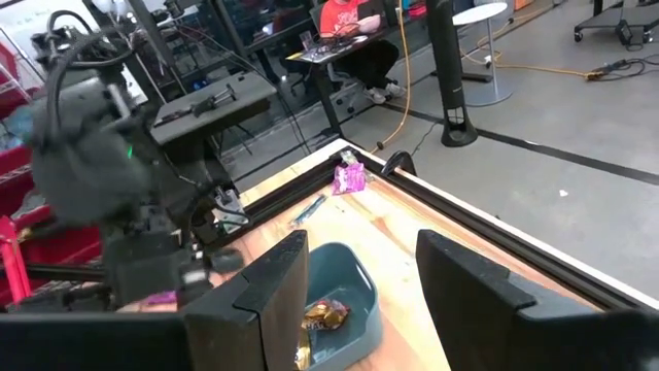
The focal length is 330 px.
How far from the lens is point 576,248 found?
1.399 m

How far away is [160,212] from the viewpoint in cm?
30.8

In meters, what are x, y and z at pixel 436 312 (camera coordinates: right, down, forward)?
(0.027, 0.034, 0.090)

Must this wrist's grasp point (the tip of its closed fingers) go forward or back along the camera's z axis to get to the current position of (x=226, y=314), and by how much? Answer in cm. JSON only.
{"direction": "back", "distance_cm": 5.3}

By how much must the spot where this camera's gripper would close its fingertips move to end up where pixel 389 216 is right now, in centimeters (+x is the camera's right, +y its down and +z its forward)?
(8.7, 3.9, 49.8)

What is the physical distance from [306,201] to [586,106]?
2.365 metres

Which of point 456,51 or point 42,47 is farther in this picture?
point 456,51

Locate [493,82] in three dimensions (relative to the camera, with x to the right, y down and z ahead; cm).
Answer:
(136.5, -88.9, 287.4)

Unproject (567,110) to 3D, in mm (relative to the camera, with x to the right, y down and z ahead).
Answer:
(1580, -510, 2252)

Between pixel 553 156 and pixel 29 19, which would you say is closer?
pixel 553 156

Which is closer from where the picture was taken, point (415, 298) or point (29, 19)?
point (415, 298)

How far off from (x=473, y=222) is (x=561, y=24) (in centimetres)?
424.3

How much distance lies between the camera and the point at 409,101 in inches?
127.97

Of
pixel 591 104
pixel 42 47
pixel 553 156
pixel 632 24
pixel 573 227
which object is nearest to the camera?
pixel 42 47

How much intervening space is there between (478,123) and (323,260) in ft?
7.793

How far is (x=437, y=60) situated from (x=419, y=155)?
0.648m

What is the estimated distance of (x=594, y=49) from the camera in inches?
112.52

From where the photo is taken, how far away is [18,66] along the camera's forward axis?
1908 millimetres

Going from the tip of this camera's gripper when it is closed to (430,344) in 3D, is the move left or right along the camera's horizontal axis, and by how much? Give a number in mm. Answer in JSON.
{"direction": "right", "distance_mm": 102}

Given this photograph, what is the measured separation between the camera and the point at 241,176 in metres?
3.000

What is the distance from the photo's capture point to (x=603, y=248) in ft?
4.444

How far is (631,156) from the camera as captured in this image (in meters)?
1.732

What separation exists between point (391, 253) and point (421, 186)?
0.536ft

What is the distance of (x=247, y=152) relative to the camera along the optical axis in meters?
3.426

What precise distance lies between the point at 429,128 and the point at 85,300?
266.5cm

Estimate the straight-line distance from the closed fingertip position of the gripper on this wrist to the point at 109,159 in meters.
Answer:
0.238

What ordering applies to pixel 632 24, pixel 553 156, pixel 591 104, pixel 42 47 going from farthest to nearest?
pixel 632 24
pixel 591 104
pixel 553 156
pixel 42 47
